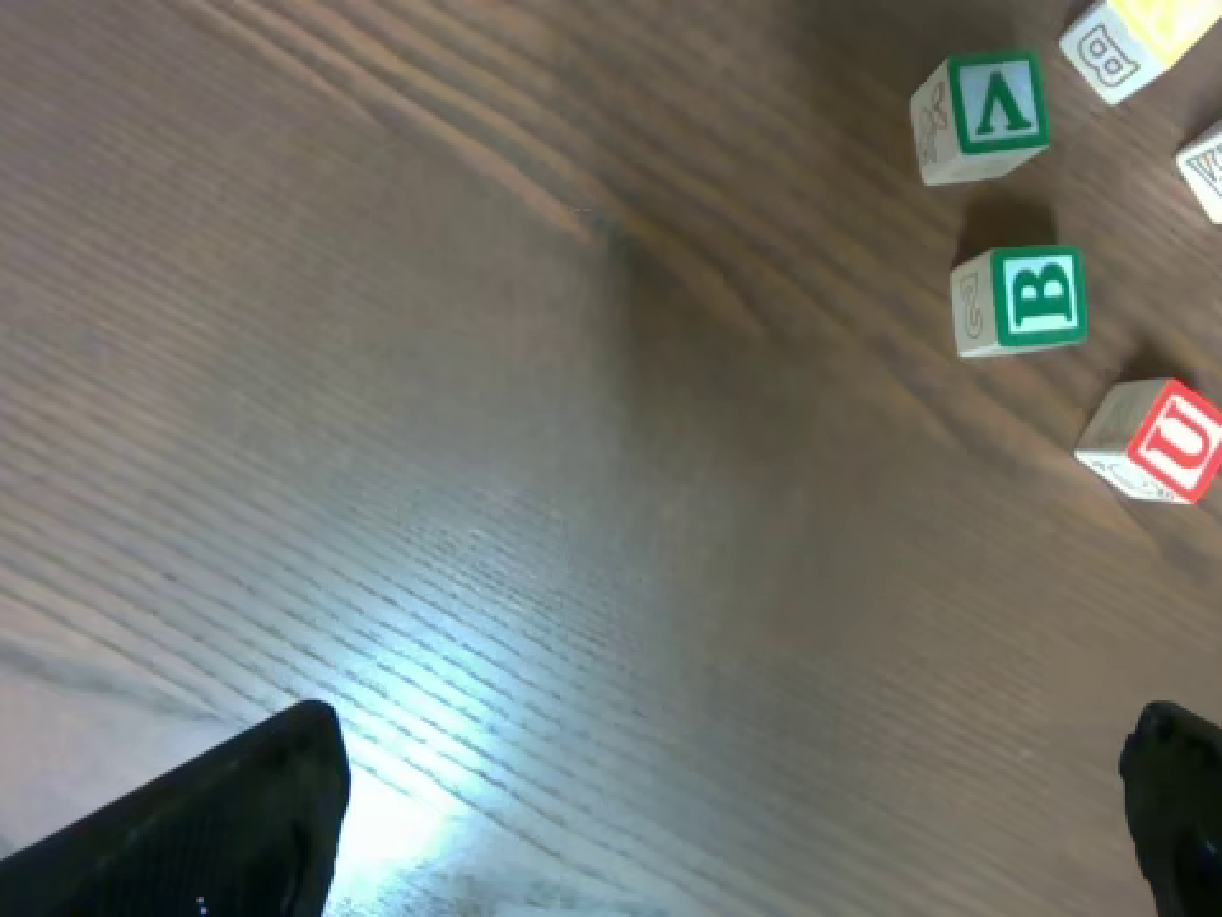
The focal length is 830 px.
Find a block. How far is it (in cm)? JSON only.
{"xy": [1157, 444], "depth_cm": 25.8}
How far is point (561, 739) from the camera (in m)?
0.264
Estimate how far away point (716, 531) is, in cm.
27.0
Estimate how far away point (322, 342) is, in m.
0.251
